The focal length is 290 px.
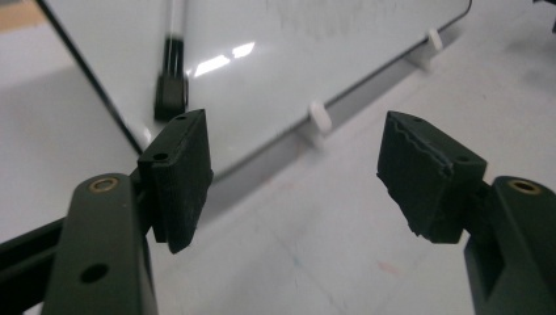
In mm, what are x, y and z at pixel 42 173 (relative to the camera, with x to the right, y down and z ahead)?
(-161, 11, 193)

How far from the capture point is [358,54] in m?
0.231

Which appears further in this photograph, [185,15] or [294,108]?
[294,108]

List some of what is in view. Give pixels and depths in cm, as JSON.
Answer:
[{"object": "marker", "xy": [172, 79], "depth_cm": 15.2}]

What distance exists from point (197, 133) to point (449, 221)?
0.279ft

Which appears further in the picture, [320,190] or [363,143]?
[363,143]

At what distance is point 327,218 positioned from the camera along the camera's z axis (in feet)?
0.629

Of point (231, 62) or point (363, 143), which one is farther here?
point (363, 143)

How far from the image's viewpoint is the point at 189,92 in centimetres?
16.0

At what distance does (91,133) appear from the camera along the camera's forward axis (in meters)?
0.216

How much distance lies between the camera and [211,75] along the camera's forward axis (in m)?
0.168

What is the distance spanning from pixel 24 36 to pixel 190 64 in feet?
0.781

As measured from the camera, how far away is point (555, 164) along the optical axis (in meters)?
0.239

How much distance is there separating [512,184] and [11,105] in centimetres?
31.7

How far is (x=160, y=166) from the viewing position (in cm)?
7.6

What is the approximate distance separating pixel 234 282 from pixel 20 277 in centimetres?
11.6

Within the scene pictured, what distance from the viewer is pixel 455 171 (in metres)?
0.077

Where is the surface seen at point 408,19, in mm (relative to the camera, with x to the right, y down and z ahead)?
(123, -131, 266)
